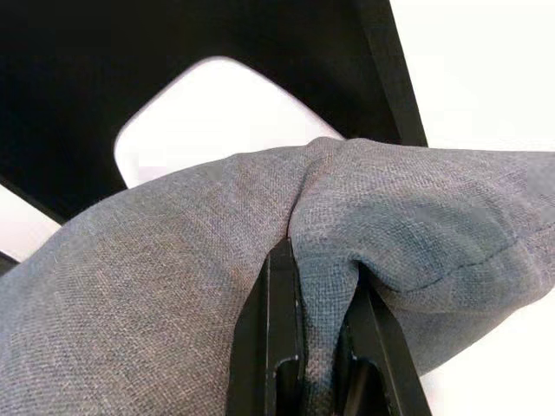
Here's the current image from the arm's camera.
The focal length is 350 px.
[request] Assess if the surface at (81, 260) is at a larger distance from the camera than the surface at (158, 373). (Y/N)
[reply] Y
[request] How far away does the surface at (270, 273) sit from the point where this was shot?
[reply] around 82 mm
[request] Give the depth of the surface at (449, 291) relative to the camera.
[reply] around 86 mm
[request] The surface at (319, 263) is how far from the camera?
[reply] around 79 mm
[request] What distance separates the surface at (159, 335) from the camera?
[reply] around 86 mm
